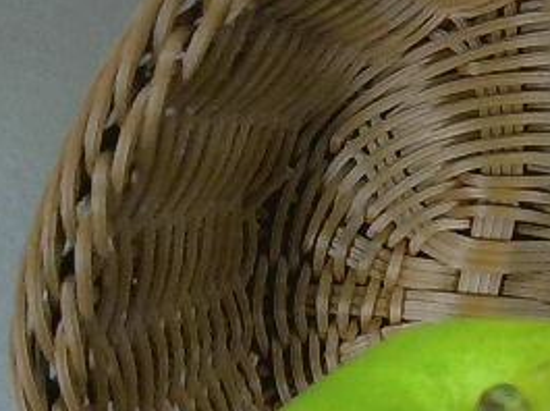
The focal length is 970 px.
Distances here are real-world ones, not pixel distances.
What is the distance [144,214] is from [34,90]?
0.249ft

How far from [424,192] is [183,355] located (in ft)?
0.236

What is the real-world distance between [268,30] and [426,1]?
4.4 cm

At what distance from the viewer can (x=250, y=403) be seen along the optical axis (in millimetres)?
252

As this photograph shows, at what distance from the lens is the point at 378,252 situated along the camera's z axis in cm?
24.7

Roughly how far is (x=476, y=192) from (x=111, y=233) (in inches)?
3.67

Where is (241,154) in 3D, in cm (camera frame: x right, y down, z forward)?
(-0.7, -1.2, 23.0)

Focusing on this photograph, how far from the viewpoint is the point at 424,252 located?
0.247 meters

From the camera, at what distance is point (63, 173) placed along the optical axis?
196mm

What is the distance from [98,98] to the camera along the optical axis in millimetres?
191

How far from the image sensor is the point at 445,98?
0.242 m

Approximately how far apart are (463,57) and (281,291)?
75mm

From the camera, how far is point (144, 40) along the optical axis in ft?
0.620

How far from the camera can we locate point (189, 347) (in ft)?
0.783

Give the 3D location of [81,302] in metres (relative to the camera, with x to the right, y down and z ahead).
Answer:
(-0.038, 0.020, 0.201)

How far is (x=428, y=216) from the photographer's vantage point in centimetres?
24.5

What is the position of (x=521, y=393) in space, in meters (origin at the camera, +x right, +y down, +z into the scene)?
(0.037, 0.028, 0.140)
